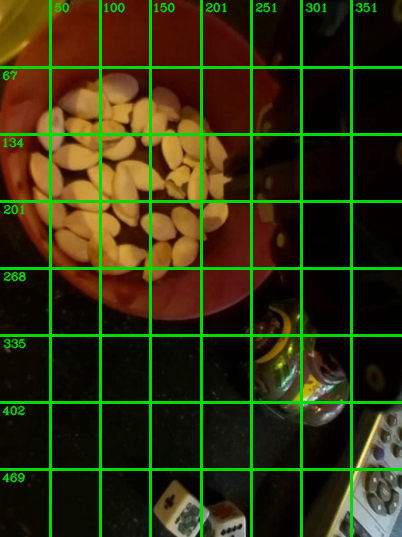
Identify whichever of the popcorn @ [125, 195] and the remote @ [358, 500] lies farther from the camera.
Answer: the remote
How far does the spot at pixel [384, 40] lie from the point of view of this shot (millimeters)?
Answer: about 71 mm
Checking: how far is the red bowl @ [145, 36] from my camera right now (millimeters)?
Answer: about 162 mm
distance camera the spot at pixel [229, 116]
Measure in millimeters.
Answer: about 189 mm
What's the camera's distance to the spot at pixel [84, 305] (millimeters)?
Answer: about 175 mm
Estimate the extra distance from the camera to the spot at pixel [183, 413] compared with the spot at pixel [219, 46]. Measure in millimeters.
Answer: about 31 mm
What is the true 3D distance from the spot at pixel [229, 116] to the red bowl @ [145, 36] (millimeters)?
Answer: about 51 mm
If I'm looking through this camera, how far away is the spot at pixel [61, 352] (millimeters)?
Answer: about 170 mm
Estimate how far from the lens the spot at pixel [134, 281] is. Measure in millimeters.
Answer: about 174 mm
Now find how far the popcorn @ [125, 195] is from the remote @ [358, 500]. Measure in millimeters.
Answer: about 196 mm
